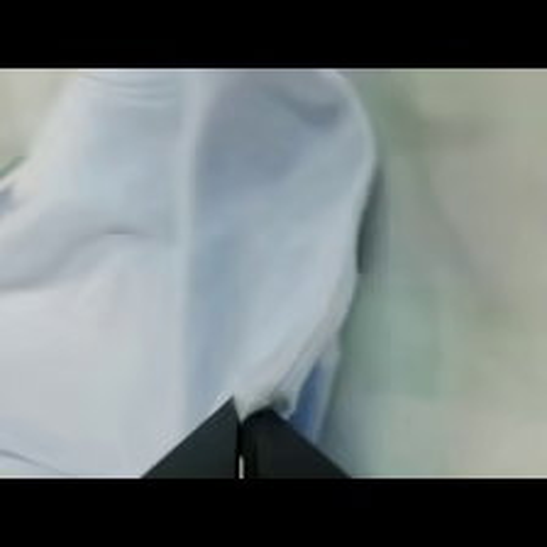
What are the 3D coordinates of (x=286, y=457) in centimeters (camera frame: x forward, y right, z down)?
(14.1, 1.2, 3.9)

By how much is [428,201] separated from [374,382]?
0.067 m

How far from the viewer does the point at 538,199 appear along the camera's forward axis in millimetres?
148

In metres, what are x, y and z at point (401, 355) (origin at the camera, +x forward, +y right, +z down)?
(0.189, 0.056, 0.017)

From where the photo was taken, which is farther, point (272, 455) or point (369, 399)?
point (369, 399)

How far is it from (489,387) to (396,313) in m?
0.036

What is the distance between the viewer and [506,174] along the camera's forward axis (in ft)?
0.502

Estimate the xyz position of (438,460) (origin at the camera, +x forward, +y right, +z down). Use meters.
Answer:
(0.192, 0.069, 0.054)

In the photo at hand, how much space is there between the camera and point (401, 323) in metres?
0.185

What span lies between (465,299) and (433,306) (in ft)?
0.035

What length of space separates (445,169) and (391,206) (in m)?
0.021

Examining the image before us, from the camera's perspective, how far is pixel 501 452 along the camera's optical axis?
177 mm

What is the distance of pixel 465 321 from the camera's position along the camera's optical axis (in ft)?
0.559

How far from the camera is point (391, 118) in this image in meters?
0.173

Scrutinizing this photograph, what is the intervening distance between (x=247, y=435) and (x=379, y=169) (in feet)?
0.309

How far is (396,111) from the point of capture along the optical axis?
0.563 feet

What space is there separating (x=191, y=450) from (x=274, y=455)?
0.022 metres

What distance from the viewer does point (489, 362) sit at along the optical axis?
170mm

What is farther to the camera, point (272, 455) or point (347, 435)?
point (347, 435)

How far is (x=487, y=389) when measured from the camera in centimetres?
17.3
